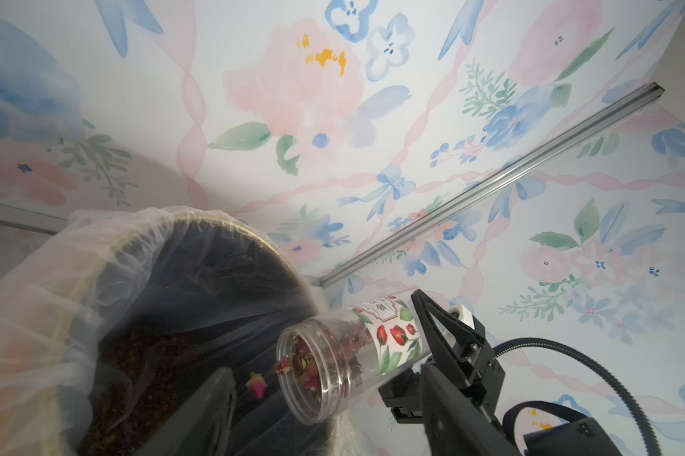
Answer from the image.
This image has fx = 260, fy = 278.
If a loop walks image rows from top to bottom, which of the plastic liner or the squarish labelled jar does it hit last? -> the squarish labelled jar
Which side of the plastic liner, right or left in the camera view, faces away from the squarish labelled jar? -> left
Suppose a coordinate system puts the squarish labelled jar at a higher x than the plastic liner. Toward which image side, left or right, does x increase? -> right
